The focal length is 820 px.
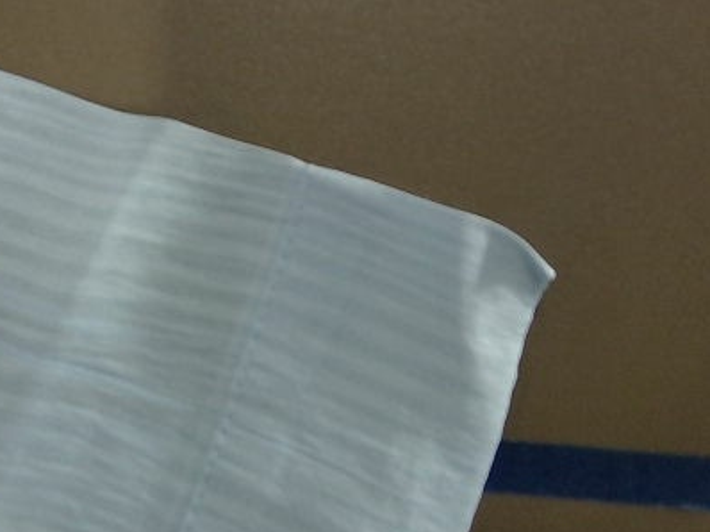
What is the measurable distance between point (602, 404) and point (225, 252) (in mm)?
75

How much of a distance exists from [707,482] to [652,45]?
0.081 metres

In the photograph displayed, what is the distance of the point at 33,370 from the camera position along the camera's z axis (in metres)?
0.150

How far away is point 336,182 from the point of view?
0.152 meters

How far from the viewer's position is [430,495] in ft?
0.503

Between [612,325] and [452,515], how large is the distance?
46mm

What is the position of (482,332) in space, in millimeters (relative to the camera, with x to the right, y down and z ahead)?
(23, 12, 153)

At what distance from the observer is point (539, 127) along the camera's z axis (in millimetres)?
155

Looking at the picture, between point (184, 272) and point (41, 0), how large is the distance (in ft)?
0.190

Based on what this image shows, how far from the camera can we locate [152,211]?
0.151m

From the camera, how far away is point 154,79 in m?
0.151

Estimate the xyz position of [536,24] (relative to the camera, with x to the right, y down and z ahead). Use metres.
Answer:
(0.034, -0.045, 0.155)

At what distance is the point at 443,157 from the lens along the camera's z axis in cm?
15.5

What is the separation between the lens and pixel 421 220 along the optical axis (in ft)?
0.499

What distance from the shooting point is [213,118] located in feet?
0.499

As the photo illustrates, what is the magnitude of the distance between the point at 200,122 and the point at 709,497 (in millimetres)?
116

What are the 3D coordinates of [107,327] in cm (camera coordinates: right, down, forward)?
(-4.6, 1.1, 15.1)

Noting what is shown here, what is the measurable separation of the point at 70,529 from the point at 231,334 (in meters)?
0.047
